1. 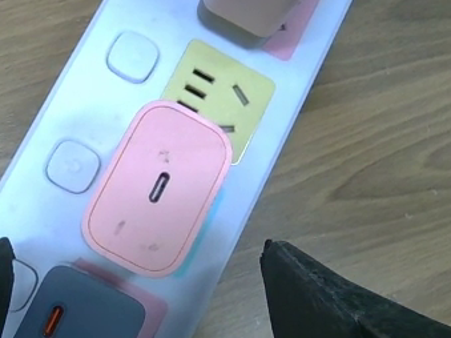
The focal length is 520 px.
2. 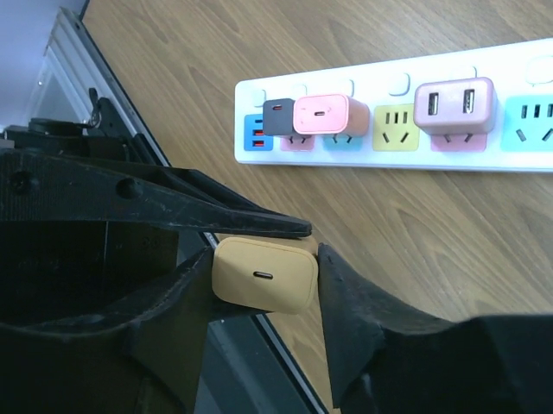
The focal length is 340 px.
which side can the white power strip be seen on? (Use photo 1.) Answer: left
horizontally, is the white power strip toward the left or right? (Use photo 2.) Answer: right
